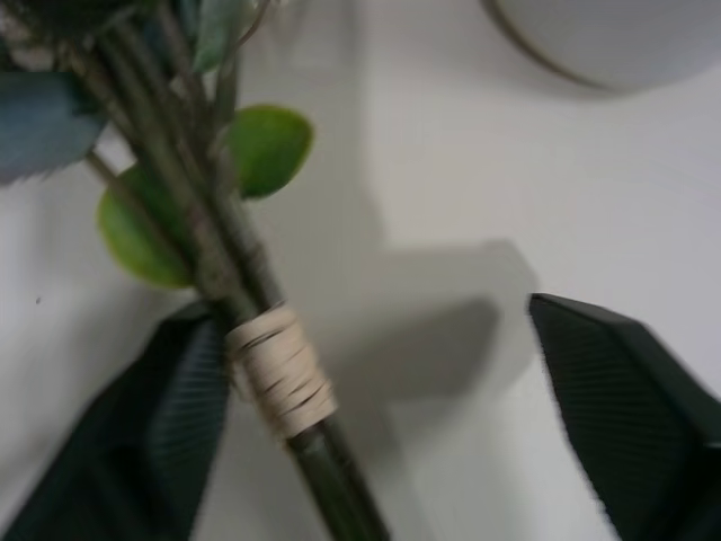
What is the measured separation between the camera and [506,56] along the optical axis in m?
0.129

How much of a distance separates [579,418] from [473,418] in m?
0.030

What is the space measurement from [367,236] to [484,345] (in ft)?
0.133

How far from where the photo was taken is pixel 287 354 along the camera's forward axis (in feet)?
0.275

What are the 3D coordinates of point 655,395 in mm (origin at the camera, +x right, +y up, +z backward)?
(43, -18, -65)

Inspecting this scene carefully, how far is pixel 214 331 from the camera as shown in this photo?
0.264ft

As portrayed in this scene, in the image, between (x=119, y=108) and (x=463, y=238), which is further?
(x=463, y=238)

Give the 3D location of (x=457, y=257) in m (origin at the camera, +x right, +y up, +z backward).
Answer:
(0.025, 0.004, -0.116)

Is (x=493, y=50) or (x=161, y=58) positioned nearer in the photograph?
(x=161, y=58)

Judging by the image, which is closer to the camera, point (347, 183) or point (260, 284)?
point (260, 284)

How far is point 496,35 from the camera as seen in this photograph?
131 millimetres

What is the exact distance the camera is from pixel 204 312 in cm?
8.0

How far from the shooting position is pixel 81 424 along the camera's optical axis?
0.062 m

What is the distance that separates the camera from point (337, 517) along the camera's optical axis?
0.081 meters

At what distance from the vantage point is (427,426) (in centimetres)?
10.8

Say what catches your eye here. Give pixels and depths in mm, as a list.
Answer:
- pale binding [282, 371]: 83 mm

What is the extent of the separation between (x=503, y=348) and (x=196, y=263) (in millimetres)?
76
